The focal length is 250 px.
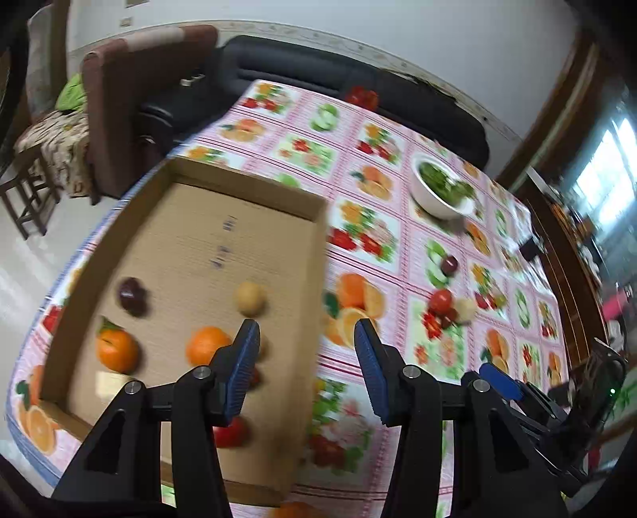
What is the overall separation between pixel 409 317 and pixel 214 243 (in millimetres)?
229

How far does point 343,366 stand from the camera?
20.9cm

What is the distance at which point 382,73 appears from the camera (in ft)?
3.554

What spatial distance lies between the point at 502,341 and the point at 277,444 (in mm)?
348

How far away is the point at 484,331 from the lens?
277 millimetres

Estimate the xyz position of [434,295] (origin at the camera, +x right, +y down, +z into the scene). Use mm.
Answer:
(153, 40, 262)

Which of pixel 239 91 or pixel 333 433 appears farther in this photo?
pixel 239 91

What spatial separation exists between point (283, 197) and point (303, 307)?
0.130 metres

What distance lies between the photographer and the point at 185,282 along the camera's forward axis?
20.6cm

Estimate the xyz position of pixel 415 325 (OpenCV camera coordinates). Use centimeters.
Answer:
(12.6, 7.4, 25.6)

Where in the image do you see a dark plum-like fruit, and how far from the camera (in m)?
(132, 297), 0.162 m

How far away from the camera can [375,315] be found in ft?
0.819

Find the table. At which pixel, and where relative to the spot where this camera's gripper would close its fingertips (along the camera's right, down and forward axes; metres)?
(358, 413), offset (0.047, 0.101, 0.055)

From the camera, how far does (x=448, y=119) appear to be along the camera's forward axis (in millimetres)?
1129

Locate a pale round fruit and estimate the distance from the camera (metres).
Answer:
(250, 298), 0.197 metres

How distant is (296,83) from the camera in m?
1.134

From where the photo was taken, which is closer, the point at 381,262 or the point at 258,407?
the point at 258,407

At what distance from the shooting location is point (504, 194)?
50.9cm

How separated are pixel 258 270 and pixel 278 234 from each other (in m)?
0.054

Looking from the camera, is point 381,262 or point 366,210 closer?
point 381,262
